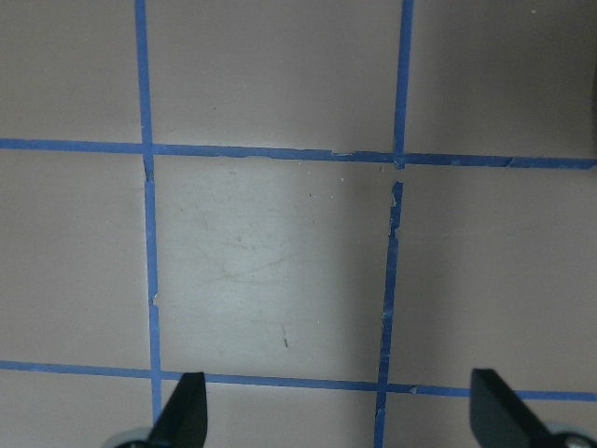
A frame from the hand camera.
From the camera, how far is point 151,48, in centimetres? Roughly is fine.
39 centimetres.

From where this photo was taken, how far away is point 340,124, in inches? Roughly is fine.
16 inches.

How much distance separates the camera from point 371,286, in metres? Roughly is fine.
0.43 metres.

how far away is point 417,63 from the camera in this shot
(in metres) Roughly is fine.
0.39 metres.

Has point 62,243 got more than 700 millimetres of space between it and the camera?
No.

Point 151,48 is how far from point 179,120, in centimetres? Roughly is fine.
7 centimetres.

